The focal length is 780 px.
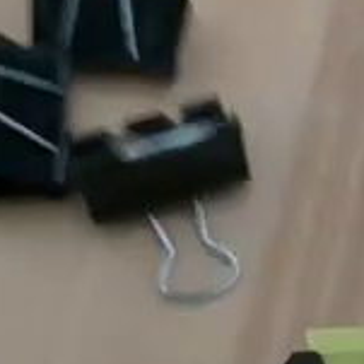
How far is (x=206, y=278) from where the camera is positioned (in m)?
0.15

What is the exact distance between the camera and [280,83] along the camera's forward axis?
16.9 cm

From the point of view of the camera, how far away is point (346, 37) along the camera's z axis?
0.572 ft

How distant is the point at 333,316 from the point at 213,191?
0.115 feet

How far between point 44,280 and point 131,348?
0.072ft

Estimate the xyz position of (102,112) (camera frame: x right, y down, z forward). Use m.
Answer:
(-0.016, -0.014, 0.170)

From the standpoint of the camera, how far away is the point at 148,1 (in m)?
0.17

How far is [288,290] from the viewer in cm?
14.4

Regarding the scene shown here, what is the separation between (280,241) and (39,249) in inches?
1.82

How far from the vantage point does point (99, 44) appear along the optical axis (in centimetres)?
17.1

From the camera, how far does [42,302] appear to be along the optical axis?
0.486 ft

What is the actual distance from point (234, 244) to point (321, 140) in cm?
3.0

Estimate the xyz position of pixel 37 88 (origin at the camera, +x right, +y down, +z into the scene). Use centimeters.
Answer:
(-2.8, -1.8, 16.3)

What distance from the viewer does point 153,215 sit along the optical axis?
0.507ft

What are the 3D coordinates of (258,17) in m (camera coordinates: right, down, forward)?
(0.018, -0.037, 0.180)

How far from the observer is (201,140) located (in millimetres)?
153
